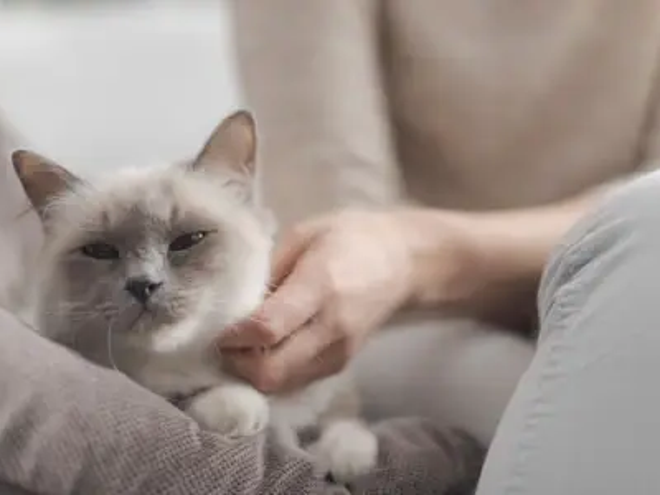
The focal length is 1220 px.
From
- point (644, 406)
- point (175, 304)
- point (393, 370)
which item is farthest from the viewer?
point (393, 370)

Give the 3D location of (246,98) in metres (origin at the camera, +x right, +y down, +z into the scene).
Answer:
(-0.08, -0.14, 1.17)

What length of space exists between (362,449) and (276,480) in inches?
3.7

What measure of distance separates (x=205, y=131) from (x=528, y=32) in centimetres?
62

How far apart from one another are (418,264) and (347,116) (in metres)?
0.18

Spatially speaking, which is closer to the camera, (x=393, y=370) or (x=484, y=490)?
(x=484, y=490)

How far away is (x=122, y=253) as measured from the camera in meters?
0.80

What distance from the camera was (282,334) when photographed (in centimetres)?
81

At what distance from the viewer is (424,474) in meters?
0.79

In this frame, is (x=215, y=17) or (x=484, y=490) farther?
(x=215, y=17)

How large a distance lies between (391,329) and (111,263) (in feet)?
1.10

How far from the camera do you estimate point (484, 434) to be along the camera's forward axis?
3.00ft

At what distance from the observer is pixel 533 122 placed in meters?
1.14

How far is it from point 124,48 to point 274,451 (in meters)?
1.01

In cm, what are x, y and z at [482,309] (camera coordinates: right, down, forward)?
(13, 5, 107)

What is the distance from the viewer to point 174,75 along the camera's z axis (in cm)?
165

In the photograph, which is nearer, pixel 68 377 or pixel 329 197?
pixel 68 377

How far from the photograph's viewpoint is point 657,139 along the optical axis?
1.09m

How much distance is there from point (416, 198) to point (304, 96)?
17 cm

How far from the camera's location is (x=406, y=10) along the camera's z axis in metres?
1.16

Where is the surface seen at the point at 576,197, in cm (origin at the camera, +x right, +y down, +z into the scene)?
(23, -5, 112)

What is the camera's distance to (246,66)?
1.15 meters

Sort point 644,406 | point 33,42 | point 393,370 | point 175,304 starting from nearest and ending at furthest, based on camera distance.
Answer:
1. point 644,406
2. point 175,304
3. point 393,370
4. point 33,42
